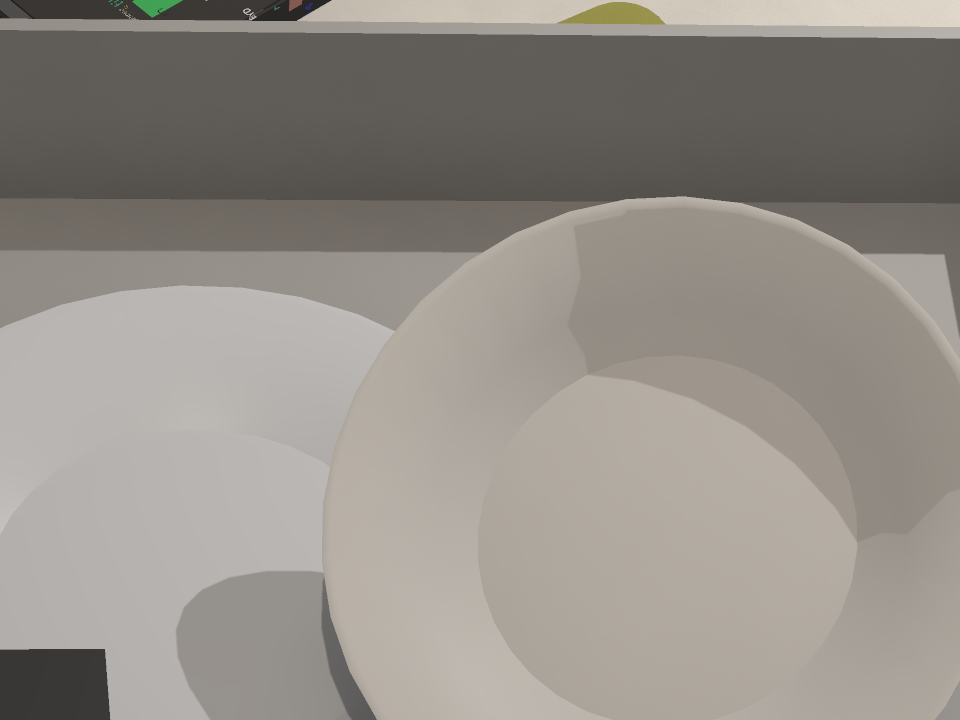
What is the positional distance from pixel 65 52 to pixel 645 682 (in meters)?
0.269

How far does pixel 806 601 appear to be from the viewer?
1.023m

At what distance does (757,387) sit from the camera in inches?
41.08

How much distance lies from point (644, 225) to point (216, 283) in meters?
0.168

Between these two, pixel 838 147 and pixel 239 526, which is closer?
pixel 239 526

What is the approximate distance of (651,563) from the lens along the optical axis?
3.392 ft

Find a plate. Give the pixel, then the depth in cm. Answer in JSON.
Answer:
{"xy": [653, 482], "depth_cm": 104.0}

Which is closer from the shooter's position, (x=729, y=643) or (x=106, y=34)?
(x=729, y=643)

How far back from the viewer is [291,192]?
1.177 metres

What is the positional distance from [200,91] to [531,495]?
0.603ft

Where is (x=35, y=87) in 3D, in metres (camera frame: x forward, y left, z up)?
(1.138, 0.135, 0.083)

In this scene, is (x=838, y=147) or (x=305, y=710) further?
(x=838, y=147)

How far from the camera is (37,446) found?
43.14 inches

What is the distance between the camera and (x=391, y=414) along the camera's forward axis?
104.3 centimetres

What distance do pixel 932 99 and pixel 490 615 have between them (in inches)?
9.43

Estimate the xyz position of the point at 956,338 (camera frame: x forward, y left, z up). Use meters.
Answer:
(1.157, -0.147, 0.007)

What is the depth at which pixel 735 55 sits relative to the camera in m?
1.143

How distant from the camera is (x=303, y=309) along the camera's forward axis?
1.124m
